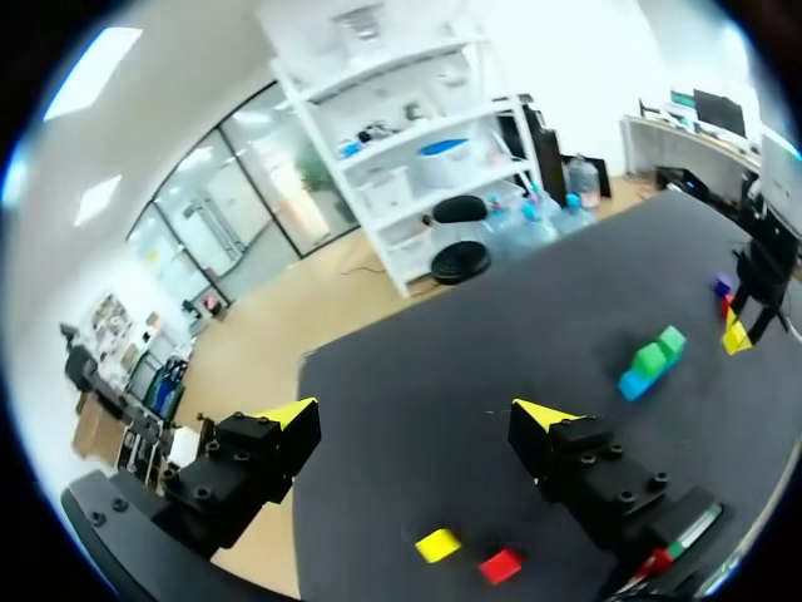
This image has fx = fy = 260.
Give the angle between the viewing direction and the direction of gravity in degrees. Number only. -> 54
